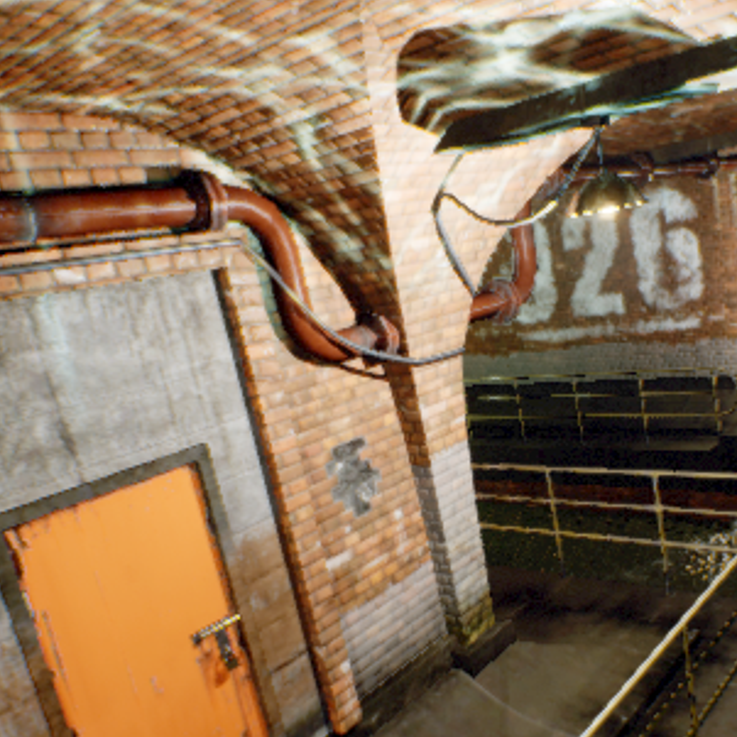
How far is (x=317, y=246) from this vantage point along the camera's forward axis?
218 inches

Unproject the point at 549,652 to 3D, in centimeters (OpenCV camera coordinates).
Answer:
(157, 246, 639)

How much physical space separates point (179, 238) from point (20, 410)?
1.26m

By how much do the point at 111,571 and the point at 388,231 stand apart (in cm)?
256

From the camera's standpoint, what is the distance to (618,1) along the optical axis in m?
3.21

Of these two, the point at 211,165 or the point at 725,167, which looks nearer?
the point at 211,165

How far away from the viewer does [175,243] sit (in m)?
4.65

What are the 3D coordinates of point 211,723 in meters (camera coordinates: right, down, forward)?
(-0.92, 2.15, 4.70)

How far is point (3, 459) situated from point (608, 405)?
1262 cm

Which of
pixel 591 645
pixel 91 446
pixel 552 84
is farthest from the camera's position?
pixel 591 645

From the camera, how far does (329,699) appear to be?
207 inches

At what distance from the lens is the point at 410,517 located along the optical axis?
19.9 ft

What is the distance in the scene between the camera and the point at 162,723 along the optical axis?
4.49 metres

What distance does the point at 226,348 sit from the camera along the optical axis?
4.93m

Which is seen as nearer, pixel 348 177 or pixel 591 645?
pixel 348 177

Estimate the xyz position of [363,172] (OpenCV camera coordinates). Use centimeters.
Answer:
(1, -109, 466)

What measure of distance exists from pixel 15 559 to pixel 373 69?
2907 mm

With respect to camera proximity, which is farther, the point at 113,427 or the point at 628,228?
the point at 628,228

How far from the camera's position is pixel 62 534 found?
4206 millimetres

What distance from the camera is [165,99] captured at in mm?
4298

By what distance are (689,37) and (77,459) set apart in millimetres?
3595

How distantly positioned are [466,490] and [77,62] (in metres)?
3.97

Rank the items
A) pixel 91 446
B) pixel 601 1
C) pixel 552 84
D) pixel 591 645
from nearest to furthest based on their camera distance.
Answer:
pixel 601 1
pixel 552 84
pixel 91 446
pixel 591 645
